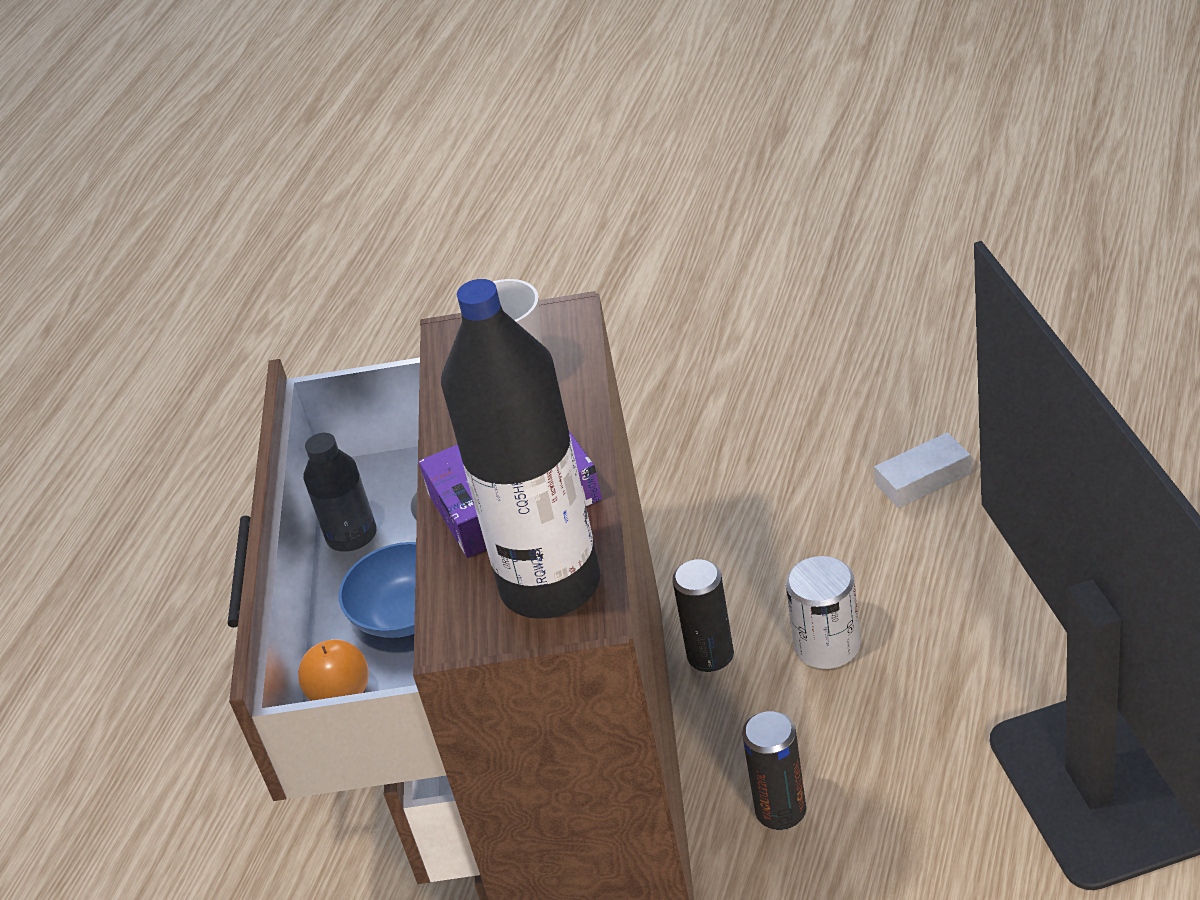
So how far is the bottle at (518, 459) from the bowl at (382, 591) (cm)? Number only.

42

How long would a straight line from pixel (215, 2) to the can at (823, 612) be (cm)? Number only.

203

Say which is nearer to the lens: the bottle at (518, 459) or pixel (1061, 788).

bottle at (518, 459)

